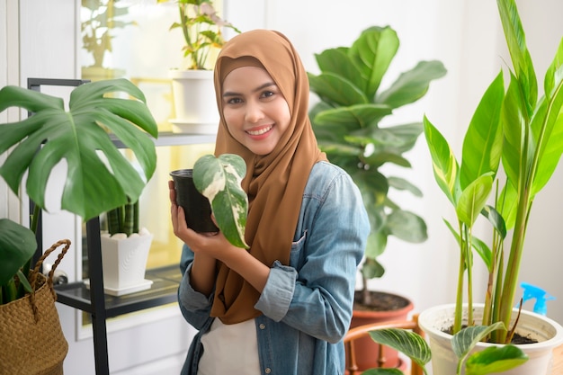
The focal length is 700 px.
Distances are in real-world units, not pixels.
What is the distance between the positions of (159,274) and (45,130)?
1.00 m

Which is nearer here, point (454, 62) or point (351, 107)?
point (351, 107)

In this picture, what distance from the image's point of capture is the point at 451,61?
111 inches

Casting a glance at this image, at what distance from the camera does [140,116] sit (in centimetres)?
116

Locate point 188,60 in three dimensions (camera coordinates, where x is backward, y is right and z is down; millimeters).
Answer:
(-2045, -273, -372)

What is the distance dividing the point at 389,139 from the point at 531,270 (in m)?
0.87

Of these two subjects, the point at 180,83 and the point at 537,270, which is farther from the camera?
the point at 537,270

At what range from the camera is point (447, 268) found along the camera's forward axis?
118 inches

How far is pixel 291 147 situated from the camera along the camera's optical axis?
4.47ft

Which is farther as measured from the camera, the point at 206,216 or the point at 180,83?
the point at 180,83

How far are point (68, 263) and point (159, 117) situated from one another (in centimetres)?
49

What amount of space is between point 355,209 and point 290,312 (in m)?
0.23

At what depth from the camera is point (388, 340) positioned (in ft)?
4.07

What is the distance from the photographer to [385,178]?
7.61ft

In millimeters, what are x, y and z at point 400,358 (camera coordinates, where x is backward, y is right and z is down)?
(-2539, 434, 622)

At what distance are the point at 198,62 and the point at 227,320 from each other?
85 centimetres

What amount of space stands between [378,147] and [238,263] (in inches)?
49.3

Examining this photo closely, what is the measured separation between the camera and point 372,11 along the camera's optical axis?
2.58m

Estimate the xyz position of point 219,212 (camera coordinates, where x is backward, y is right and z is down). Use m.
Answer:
(-1.07, -0.09, 0.04)

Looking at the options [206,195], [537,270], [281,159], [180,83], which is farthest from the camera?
[537,270]

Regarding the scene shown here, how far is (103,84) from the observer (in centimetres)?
126

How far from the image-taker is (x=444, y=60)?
283 centimetres

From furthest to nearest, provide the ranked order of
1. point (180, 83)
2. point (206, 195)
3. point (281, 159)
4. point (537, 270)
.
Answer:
point (537, 270) > point (180, 83) > point (281, 159) > point (206, 195)
